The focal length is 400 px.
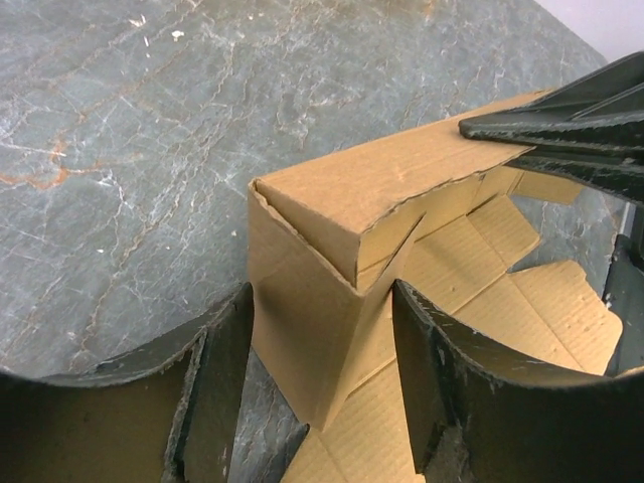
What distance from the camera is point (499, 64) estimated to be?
0.413m

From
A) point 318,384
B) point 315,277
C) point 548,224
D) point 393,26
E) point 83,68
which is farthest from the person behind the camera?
point 393,26

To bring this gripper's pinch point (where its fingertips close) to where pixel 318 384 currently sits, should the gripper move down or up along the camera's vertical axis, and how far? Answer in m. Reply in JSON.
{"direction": "down", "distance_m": 0.032}

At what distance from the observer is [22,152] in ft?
0.622

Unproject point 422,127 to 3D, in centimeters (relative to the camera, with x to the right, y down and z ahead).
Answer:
(4.0, -4.9, 16.7)

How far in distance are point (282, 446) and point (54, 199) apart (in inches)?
6.09

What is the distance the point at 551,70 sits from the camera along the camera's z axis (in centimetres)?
45.4

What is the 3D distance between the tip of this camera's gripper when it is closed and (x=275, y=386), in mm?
61

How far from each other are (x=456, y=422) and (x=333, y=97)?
25.9 cm

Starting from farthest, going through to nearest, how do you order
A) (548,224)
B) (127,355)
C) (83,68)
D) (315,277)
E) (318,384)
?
(548,224), (83,68), (318,384), (315,277), (127,355)

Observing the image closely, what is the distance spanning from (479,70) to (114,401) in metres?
0.430

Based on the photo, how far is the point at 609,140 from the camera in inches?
4.97

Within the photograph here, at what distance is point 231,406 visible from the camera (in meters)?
0.113

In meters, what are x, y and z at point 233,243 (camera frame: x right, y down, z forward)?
(-0.050, 0.000, 0.207)

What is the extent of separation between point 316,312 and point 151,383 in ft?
0.209

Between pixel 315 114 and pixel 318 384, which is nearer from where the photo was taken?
pixel 318 384

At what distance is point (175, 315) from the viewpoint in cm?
18.0

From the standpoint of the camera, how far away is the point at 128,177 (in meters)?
0.203

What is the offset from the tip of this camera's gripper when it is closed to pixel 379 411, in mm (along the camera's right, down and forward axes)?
(27, 61, 39)

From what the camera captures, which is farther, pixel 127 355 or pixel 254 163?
pixel 254 163

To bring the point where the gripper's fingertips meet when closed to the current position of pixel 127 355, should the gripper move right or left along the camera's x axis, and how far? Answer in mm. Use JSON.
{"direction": "left", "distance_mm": 40}

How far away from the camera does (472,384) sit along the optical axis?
6.8 cm

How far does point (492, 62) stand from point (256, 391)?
0.401m

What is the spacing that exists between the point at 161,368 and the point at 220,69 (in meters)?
0.240

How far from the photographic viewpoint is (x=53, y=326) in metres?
0.161

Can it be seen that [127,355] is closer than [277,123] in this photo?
Yes

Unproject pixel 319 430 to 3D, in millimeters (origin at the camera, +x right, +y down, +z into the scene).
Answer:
(-4, 81, 170)
